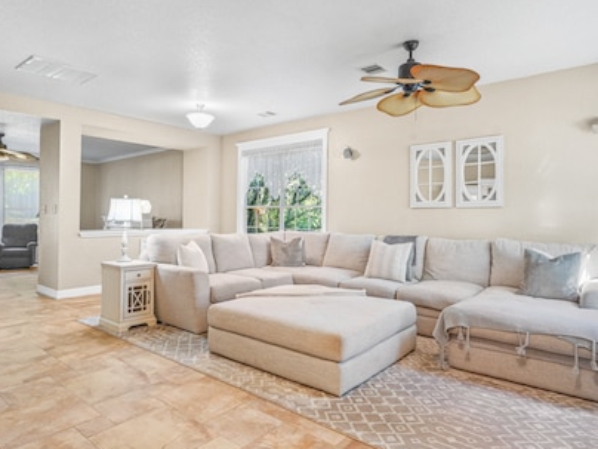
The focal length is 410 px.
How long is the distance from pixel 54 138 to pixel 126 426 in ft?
15.1

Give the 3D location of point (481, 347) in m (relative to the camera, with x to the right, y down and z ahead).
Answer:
(1.33, 0.90, 3.18)

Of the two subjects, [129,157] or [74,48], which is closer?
[74,48]

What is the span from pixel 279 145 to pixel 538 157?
144 inches

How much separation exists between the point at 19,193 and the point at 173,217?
3.93m

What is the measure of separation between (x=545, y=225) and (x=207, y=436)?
3.93 meters

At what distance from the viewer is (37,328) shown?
13.1ft

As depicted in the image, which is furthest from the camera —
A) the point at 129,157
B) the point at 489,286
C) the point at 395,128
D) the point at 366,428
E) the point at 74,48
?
the point at 129,157

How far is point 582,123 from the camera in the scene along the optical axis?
422 cm

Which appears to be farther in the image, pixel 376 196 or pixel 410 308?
pixel 376 196

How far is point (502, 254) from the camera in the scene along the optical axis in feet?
14.1

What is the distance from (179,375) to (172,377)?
0.18ft

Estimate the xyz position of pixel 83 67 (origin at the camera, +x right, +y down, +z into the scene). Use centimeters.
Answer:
(-223, -162, 392)

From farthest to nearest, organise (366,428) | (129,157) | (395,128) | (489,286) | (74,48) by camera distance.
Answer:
(129,157), (395,128), (489,286), (74,48), (366,428)

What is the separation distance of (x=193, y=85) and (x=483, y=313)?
3.71 meters

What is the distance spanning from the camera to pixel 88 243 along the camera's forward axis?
18.7 ft

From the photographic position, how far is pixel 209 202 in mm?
7386

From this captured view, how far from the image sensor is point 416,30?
10.7ft

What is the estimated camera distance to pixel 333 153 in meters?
6.09

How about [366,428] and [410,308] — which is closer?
[366,428]

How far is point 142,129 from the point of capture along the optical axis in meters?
6.26

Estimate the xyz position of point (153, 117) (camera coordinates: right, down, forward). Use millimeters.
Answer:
(-2300, -1677, 6081)

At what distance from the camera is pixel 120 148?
8.69 meters
